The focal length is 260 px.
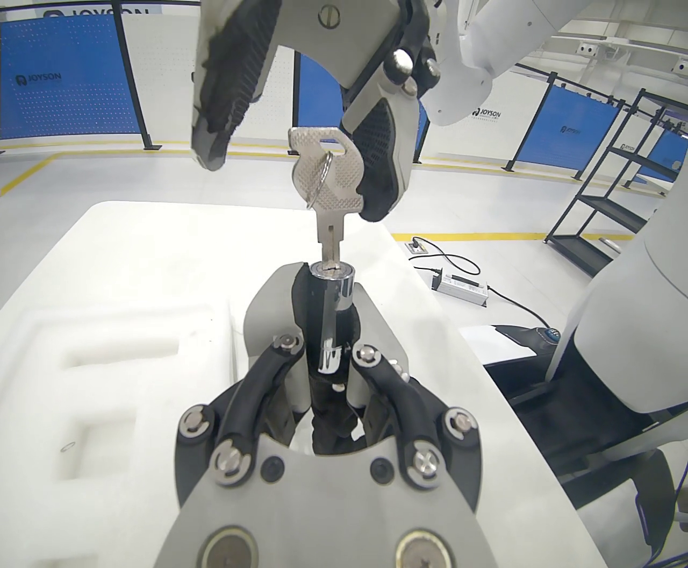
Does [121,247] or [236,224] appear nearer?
[121,247]

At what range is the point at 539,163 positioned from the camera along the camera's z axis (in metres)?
3.48

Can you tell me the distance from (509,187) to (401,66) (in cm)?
363.8

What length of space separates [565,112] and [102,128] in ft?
17.30

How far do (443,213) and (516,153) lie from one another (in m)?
2.34

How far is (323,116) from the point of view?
2.62m

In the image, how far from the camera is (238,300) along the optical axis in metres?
0.35

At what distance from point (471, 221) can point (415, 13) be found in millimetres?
2369

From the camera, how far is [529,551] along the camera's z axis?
191 millimetres

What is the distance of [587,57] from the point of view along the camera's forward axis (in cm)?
317.4

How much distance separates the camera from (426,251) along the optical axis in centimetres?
167.1

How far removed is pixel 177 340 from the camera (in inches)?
10.22

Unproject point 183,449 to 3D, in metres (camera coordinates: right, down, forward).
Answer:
(-0.039, 0.042, 0.066)

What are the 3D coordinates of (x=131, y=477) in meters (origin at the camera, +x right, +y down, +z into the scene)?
(-0.139, 0.133, 0.169)

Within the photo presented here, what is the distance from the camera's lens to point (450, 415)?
0.07 m

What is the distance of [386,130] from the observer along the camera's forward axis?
10.4 centimetres

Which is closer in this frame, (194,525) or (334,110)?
(194,525)

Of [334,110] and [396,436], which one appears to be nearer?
[396,436]

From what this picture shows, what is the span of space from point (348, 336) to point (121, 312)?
0.27 meters

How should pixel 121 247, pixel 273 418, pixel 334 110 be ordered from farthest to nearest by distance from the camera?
1. pixel 334 110
2. pixel 121 247
3. pixel 273 418

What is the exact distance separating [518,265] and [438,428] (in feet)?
6.74

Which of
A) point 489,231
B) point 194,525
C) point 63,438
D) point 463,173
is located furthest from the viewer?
point 463,173

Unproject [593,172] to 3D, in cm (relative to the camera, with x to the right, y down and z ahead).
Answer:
(187.4, -82.7, 167.6)
